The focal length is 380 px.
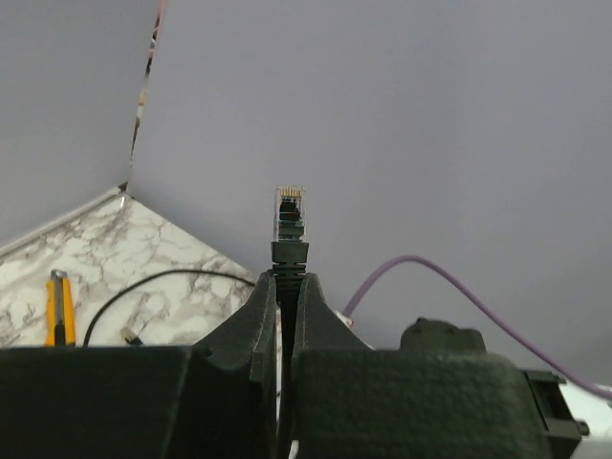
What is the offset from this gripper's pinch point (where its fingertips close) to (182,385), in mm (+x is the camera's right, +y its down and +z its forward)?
(-6, -3, -111)

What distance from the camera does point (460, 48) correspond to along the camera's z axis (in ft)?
1.643

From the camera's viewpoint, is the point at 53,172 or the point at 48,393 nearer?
the point at 48,393

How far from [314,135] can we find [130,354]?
610 millimetres

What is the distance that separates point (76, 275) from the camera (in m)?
0.577

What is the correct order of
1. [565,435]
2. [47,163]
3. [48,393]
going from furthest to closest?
[47,163]
[565,435]
[48,393]

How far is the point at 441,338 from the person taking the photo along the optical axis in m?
0.318

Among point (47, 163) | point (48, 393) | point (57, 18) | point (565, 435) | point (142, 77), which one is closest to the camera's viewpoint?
point (48, 393)

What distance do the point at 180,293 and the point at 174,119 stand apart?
1.047 ft

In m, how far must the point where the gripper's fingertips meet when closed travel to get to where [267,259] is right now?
0.623

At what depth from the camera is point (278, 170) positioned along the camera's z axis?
2.194ft

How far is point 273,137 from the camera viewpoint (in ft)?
2.107

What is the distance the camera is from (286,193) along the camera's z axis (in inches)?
5.54

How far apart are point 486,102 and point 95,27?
21.62 inches

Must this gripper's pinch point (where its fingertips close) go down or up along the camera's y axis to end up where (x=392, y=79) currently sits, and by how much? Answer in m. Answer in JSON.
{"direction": "up", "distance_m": 0.244}

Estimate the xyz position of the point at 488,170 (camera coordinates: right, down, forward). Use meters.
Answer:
(0.268, -0.095, 0.559)

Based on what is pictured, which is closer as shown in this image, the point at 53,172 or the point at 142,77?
the point at 53,172

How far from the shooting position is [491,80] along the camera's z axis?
0.507 metres

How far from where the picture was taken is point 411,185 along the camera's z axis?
605mm

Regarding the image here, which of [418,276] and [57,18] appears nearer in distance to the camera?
[57,18]

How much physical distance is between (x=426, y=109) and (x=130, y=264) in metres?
0.539

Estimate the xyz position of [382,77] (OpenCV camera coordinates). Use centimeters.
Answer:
(10.7, -22.9, 54.7)

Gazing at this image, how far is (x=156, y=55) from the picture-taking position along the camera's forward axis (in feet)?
2.108

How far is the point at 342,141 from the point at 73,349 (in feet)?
1.968

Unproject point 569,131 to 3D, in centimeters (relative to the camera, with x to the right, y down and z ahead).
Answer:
(35.4, -14.0, 50.4)

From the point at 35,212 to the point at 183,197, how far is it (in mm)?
254

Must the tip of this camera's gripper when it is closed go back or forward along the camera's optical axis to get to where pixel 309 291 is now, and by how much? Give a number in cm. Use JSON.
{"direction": "back", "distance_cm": 2.8}
